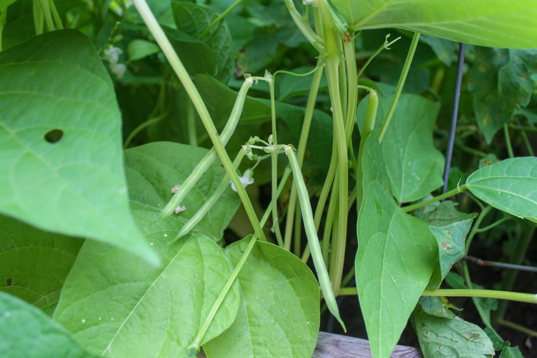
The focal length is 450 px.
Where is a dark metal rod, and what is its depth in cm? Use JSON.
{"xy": [453, 114], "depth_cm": 35.7}
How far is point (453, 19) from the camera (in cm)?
24.9
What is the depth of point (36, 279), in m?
0.293
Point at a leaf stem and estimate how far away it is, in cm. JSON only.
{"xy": [302, 150], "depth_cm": 32.4}
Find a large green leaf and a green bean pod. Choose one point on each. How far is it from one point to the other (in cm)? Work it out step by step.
Large green leaf: at (172, 172), depth ≈ 32.8 cm
Green bean pod: at (312, 236), depth ≈ 26.8 cm
Offset across the image ≈ 10.3 cm
Depth offset = 32.8 - 26.8 = 6.0 cm
Total distance = √(offset across the image² + depth offset²) = √(10.3² + 6.0²) = 11.9 cm
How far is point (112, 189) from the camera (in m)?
0.191
